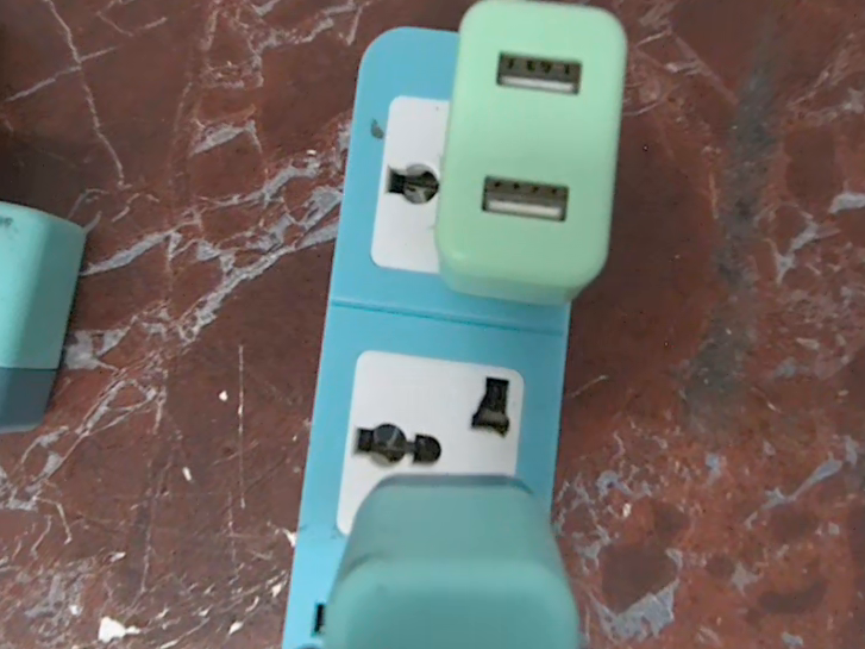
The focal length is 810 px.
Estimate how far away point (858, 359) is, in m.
0.188
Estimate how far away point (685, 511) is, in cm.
18.5
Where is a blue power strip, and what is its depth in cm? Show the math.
Pixel: (417, 339)
Edges: (323, 345), (563, 377)
Span in the image = √((563 − 323)² + (377 − 345)²) = 242 px
True span ≈ 4.8 cm
Distance = focal length × true span ÷ span in the image = 810 × 4.8 ÷ 242 = 16.1 cm
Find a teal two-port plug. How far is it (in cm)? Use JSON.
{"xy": [449, 607], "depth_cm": 8.0}
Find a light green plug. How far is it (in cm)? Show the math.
Pixel: (527, 172)
Edges: (447, 142), (617, 160)
Span in the image = √((617 − 447)² + (160 − 142)²) = 171 px
True span ≈ 2.5 cm
Distance = focal length × true span ÷ span in the image = 810 × 2.5 ÷ 171 = 11.8 cm
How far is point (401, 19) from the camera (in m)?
0.203
